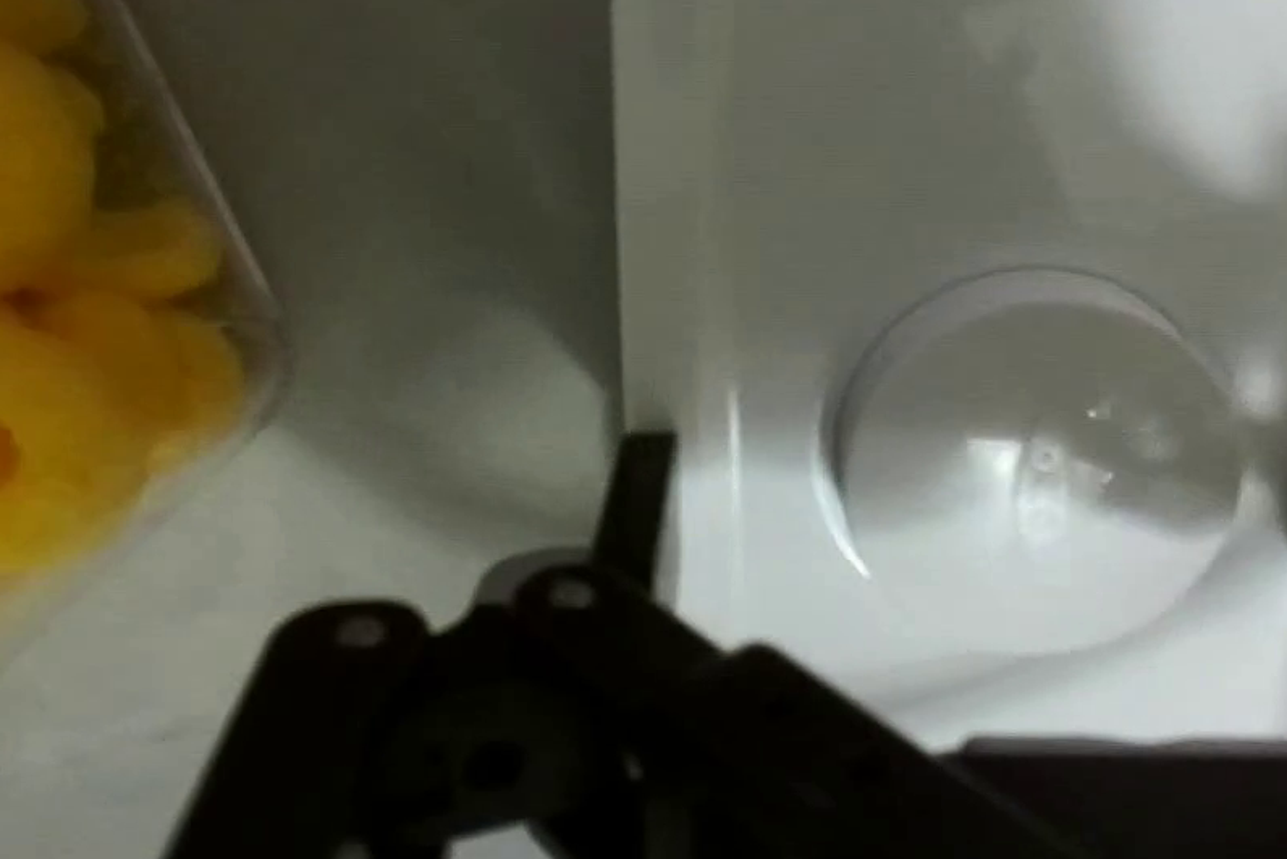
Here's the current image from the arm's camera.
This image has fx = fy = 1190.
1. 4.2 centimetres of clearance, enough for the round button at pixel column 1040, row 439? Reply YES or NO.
NO
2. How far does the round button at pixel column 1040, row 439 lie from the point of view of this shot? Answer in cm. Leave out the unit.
15.5
